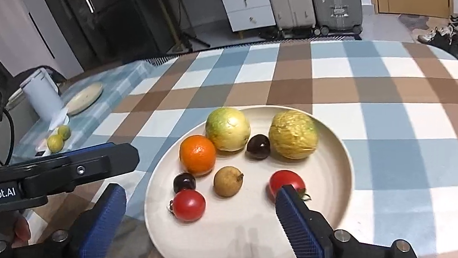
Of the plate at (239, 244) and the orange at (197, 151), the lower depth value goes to the plate.
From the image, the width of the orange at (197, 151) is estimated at 0.037 m.
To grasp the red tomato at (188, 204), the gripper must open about 0.030 m.
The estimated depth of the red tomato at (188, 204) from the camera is 0.201 m.
